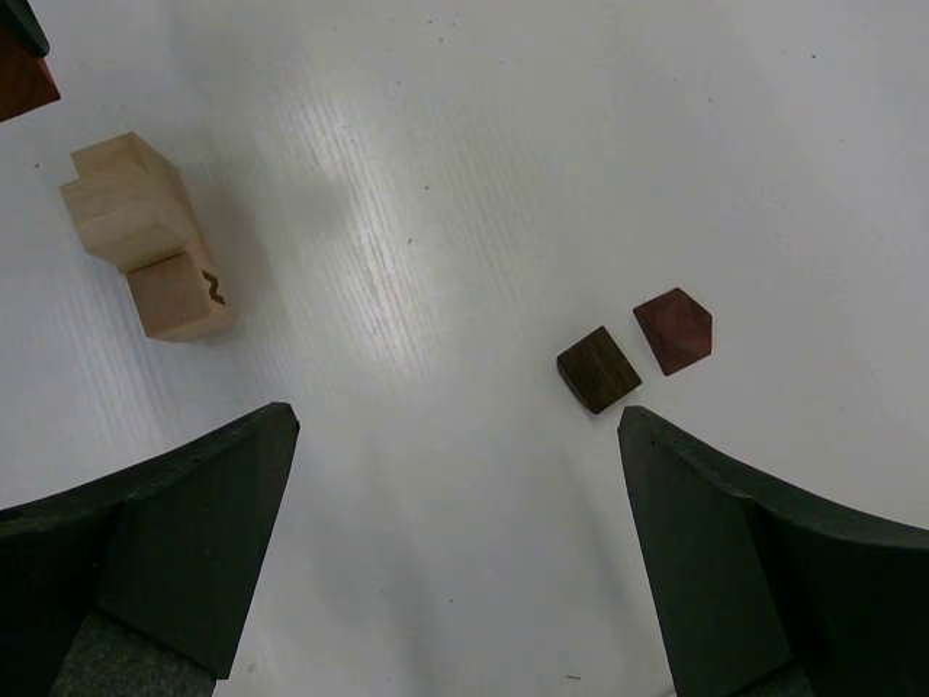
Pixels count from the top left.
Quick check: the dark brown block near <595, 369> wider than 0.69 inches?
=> Yes
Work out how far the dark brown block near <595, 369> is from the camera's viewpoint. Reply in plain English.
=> Close to 11 inches.
